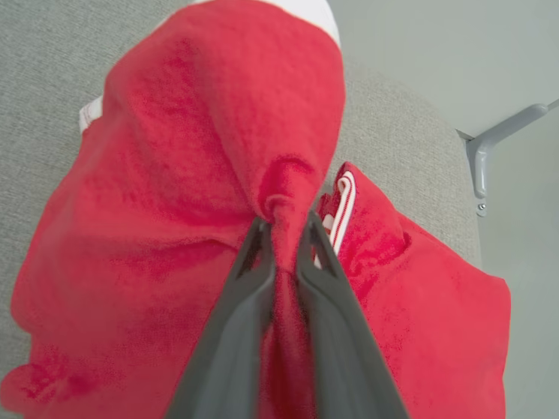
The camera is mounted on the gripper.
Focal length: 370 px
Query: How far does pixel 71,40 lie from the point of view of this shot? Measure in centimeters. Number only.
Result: 22.4
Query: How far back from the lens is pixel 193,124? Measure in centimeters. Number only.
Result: 10.4
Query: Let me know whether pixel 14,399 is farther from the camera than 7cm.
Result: Yep.
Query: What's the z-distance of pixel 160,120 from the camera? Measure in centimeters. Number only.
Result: 10.6
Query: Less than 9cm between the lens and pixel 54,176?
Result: Nope.
